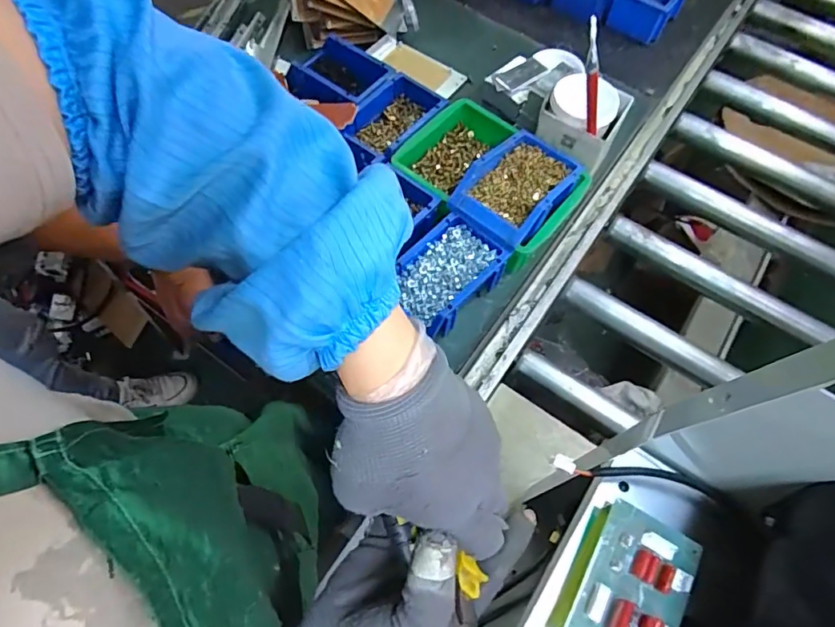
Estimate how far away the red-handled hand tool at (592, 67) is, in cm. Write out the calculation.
Edge pixels: (593, 14), (592, 135)
Physical size across the view ~ 14.8 cm
Size in the image = sqrt((593 - 592)**2 + (135 - 14)**2) = 121 px
Focal length ~ 510 px
Distance from the camera = focal length * physical size / size in the image = 510 * 14.8 / 121 = 62.4 cm
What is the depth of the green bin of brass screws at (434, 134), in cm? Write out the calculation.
Edge pixels: (416, 181), (487, 110)
Physical size across the view ~ 15.3 cm
Size in the image = sqrt((487 - 416)**2 + (181 - 110)**2) = 100 px
Distance from the camera = focal length * physical size / size in the image = 510 * 15.3 / 100 = 78.0 cm
